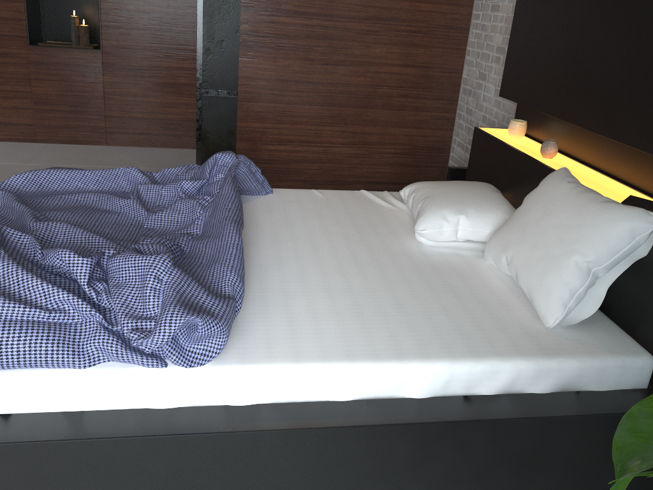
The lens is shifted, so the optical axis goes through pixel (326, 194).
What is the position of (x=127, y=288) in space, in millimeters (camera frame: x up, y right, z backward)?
(-241, -514, -1456)

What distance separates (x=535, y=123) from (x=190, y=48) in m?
3.00

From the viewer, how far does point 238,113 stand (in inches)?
146

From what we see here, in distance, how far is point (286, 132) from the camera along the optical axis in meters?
3.79

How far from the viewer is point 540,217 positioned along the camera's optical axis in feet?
6.24

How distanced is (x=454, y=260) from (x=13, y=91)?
13.2ft

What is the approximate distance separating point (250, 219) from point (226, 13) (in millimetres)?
1760

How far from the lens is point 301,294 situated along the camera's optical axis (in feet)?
5.93

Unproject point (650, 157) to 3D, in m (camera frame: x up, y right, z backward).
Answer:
(0.13, 1.17, -2.04)

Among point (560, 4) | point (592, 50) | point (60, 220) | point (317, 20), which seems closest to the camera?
point (60, 220)

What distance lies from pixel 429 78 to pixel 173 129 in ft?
7.54

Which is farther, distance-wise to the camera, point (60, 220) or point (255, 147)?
point (255, 147)

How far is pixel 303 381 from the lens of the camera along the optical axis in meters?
1.46

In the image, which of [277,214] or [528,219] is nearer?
[528,219]

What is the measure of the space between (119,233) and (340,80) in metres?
2.15

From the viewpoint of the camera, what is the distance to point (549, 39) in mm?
2498

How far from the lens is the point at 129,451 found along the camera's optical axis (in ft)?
4.35

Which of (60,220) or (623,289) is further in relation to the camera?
(60,220)

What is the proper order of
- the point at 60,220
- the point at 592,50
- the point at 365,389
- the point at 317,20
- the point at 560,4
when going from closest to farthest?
the point at 365,389
the point at 60,220
the point at 592,50
the point at 560,4
the point at 317,20

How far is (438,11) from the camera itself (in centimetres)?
368

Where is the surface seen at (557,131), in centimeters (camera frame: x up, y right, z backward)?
(29, 107, -261)

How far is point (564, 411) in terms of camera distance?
153cm

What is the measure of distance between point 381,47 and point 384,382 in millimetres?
2653
